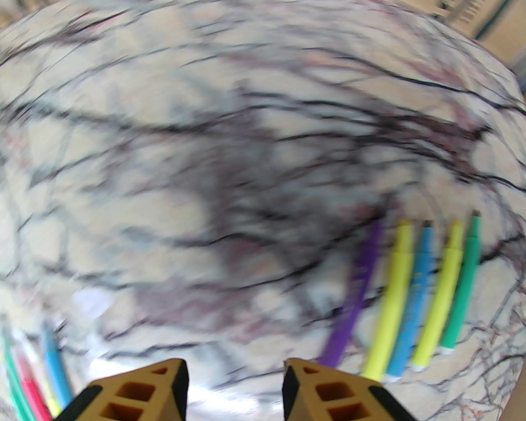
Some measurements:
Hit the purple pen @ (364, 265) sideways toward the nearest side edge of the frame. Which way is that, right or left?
right
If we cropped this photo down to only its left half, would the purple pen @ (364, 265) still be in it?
no
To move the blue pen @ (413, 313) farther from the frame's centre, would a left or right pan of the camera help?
left
